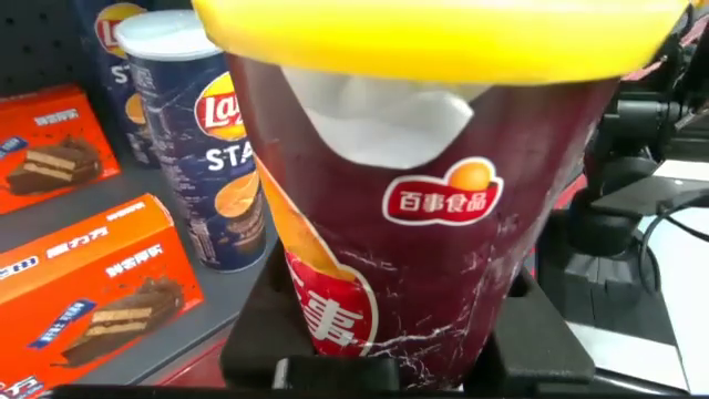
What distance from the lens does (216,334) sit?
0.293 meters

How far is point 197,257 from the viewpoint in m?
0.340

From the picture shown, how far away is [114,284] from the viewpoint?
0.810 ft
